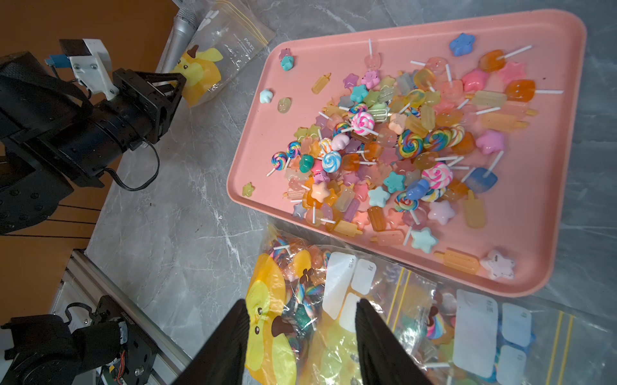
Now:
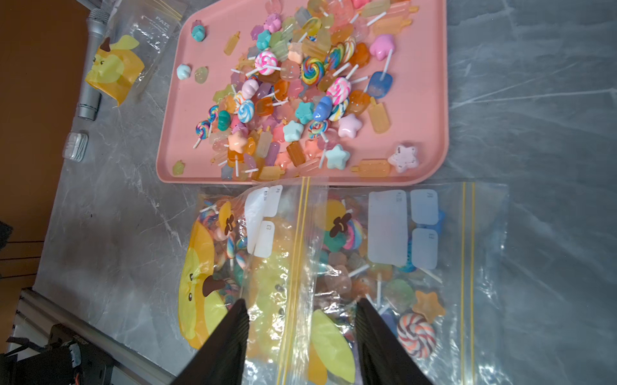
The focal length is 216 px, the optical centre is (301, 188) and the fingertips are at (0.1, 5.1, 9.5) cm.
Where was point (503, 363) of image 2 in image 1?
out of view
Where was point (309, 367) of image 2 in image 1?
out of view
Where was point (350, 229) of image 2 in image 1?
[434, 322]
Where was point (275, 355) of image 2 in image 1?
out of view
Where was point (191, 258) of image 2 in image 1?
[261, 291]
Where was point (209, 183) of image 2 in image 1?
[280, 218]
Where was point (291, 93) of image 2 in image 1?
[382, 158]
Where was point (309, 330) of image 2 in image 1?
out of view
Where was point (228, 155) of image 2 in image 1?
[305, 197]
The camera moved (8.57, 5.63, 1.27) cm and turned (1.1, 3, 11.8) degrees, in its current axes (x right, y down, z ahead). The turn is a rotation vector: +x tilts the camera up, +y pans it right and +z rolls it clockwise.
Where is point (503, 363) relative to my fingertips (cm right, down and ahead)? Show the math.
Same point in image 1: out of view, so can't triangulate
Depth by eye: about 14.8 cm
Right of the camera: about 13.8 cm
Down from the camera: about 11.2 cm
From the fingertips = (right, down, depth) - fingertips = (13.8, 11.2, 14.8) - (0.1, 5.1, 9.5) = (13.7, 6.1, 5.3) cm
Would the fingertips close on that exact spot? no
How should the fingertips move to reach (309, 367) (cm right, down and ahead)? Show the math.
Same point in image 1: out of view, so can't triangulate
Depth by eye: about 16.7 cm
Right of the camera: about 0.6 cm
Down from the camera: about 12.9 cm
From the fingertips = (right, down, depth) - fingertips = (0.6, 12.9, 16.7) - (0.1, 5.1, 9.5) = (0.5, 7.8, 7.2) cm
Would the fingertips close on that exact spot? no
